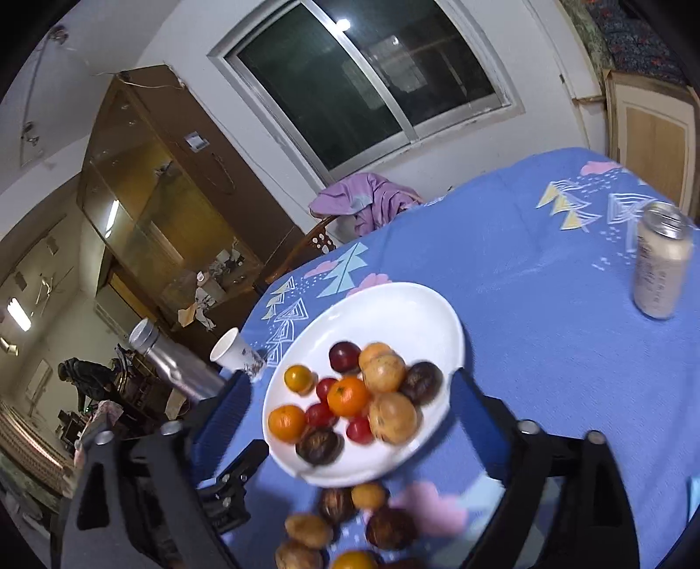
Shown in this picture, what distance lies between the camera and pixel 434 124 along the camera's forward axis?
3.584 ft

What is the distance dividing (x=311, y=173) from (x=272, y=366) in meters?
1.24

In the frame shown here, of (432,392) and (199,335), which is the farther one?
(199,335)

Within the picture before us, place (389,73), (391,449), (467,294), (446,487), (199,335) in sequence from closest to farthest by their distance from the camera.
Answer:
(446,487)
(391,449)
(467,294)
(389,73)
(199,335)

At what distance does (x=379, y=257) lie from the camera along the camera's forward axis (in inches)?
18.68

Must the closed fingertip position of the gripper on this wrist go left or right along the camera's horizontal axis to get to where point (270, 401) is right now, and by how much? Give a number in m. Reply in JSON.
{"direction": "left", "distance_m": 0.108}

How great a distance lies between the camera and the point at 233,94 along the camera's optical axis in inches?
39.89

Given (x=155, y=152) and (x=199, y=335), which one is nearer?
(x=155, y=152)

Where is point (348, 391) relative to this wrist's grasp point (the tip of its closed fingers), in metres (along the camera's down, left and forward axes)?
(0.053, 0.004, 0.119)

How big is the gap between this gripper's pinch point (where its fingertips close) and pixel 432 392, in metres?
0.12

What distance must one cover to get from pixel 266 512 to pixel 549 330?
36.2cm

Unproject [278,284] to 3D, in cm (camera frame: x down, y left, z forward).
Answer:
(-3.6, 19.6, 70.2)

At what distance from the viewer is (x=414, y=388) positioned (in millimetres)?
222

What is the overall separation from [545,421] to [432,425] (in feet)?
0.31

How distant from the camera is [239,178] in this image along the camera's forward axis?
47.47 inches

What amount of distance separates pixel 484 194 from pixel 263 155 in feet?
4.10

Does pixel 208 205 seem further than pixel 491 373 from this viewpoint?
Yes

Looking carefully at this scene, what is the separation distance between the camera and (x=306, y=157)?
135.6 cm

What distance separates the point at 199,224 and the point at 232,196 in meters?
0.24

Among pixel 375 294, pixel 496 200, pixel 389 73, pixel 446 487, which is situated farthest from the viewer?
pixel 389 73

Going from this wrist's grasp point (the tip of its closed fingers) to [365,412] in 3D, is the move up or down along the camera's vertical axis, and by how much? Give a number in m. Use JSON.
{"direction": "down", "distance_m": 0.074}

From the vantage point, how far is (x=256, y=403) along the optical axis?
0.39 metres

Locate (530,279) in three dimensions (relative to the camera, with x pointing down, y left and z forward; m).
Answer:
(-0.022, -0.202, 0.258)

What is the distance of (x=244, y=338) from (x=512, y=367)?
1.814 ft

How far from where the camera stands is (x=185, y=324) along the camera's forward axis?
58.34 inches

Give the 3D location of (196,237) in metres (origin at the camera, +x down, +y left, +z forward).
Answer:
(-0.340, 0.864, 1.291)

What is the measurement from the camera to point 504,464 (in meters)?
0.06
